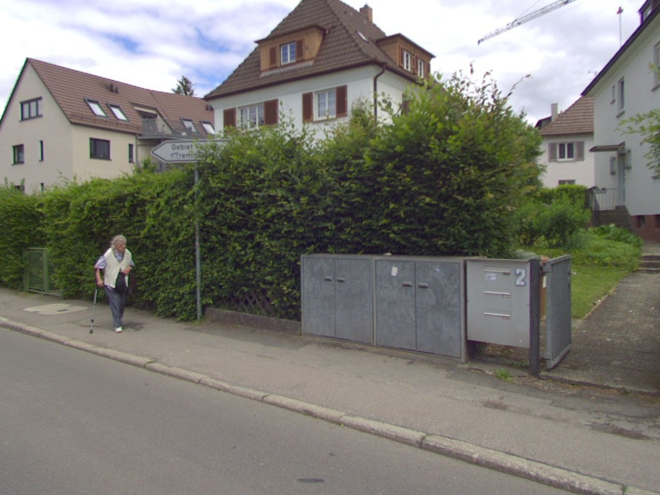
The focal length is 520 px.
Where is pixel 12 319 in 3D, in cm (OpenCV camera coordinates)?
(-585, 129, 937)

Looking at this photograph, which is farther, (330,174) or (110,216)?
(110,216)

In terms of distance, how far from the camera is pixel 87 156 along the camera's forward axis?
3273 centimetres

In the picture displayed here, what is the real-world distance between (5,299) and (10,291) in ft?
5.20

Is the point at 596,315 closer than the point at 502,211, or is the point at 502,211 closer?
the point at 502,211

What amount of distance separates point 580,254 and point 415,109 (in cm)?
896

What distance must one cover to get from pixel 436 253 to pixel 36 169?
35.0 m

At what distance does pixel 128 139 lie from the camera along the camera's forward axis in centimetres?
3540

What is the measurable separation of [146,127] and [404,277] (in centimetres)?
3428

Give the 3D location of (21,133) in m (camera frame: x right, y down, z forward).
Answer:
(-21.37, -7.68, 34.79)

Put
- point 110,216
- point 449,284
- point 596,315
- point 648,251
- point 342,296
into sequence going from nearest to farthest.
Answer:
point 449,284
point 342,296
point 596,315
point 110,216
point 648,251

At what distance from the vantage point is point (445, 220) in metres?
6.31

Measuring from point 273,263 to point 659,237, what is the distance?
49.4 feet

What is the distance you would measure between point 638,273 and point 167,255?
36.0ft

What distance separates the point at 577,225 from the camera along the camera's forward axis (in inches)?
567

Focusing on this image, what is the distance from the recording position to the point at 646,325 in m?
7.34

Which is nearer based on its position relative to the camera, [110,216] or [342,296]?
[342,296]

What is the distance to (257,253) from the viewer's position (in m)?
7.84

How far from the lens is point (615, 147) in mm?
21041

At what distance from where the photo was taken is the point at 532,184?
6.53 m

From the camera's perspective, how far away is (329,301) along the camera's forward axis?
267 inches

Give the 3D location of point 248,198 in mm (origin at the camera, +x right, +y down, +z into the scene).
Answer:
(-1242, -732, 7853)

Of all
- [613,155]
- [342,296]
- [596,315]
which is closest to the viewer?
[342,296]
